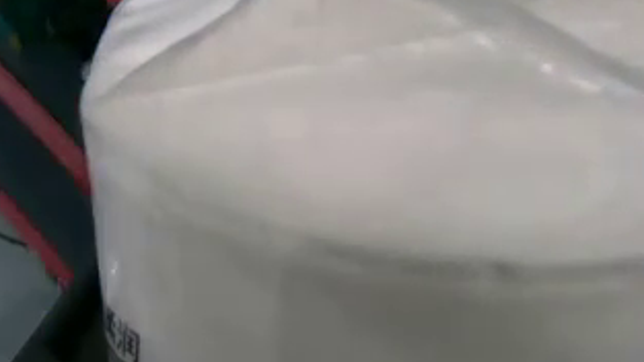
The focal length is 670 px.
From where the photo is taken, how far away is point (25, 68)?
0.959 meters

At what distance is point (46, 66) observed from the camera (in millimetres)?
960

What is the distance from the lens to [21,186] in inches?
48.07

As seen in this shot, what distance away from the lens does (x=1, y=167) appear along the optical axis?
1240mm

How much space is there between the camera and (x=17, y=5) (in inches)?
36.98
